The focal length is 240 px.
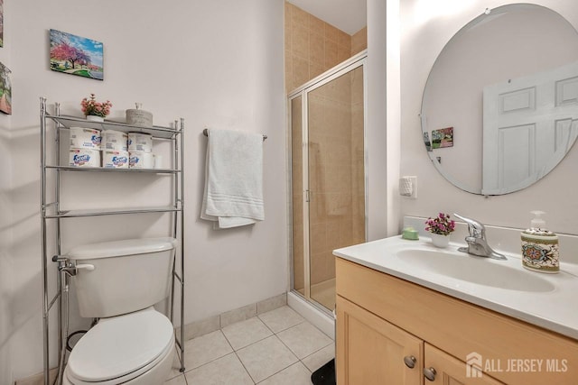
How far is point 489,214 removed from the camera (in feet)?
3.31

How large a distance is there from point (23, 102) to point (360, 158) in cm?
182

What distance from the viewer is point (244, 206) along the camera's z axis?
1725mm

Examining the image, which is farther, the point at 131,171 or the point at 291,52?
the point at 291,52

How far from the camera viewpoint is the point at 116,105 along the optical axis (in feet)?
4.48

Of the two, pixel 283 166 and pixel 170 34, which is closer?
pixel 170 34

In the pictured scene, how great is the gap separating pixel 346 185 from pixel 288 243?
0.73 meters

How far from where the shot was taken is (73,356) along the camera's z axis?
869mm

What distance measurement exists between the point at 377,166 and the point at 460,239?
514 millimetres

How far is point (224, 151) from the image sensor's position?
5.40ft

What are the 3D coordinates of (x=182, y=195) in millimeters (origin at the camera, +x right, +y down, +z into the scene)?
(-617, 16, 1395)

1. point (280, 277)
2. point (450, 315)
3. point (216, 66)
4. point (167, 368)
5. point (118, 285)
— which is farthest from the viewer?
point (280, 277)

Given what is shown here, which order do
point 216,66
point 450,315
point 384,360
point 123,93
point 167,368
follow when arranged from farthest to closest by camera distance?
point 216,66 > point 123,93 > point 167,368 > point 384,360 > point 450,315

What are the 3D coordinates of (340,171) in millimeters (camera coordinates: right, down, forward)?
(375, -153, 1766)

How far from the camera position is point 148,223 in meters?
1.46

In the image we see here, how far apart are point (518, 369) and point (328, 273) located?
137 centimetres

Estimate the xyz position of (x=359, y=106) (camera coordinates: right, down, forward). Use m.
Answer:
(0.46, -0.55, 1.54)

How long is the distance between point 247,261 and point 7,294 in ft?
4.02

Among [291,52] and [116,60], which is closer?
[116,60]

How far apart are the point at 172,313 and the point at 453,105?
192 cm

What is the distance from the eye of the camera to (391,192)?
128 centimetres

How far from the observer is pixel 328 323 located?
1.65m

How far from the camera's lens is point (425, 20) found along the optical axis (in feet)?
3.96
